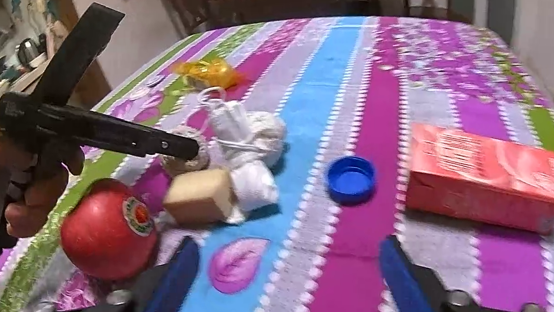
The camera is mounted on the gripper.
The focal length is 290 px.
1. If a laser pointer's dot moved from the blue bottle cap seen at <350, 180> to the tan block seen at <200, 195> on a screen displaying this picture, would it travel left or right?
left
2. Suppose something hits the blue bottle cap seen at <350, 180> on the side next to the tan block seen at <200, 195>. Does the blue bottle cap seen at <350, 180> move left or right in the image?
right
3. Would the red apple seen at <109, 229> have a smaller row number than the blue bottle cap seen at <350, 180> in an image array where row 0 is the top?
no
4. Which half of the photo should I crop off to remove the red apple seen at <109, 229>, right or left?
left
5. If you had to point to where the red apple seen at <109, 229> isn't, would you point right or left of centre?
right
